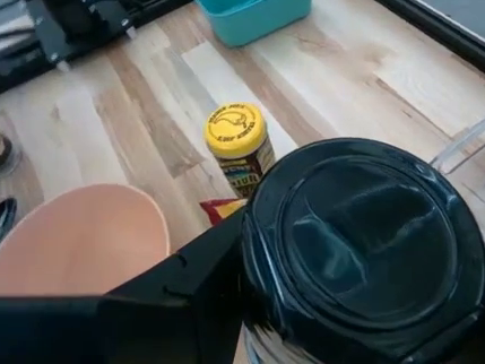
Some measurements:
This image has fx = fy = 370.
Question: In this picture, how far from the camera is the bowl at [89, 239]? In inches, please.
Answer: About 13.0 in.

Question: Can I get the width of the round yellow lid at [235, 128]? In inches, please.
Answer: Probably around 1.9 in.

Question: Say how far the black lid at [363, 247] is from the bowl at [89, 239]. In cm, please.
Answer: Around 34.0 cm.

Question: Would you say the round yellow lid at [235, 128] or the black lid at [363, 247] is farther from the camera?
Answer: That would be the round yellow lid.

